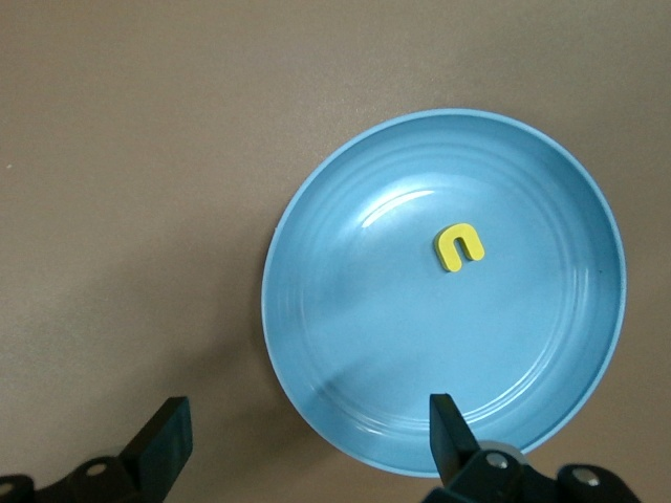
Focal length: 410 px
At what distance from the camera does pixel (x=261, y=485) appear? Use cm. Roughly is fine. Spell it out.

twenty-four centimetres

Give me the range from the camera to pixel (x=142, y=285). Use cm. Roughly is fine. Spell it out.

twenty-two centimetres

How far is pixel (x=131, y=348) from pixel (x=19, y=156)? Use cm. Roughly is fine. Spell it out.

eleven centimetres

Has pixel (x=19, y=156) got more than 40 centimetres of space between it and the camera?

no

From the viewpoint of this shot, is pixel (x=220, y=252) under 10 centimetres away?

no

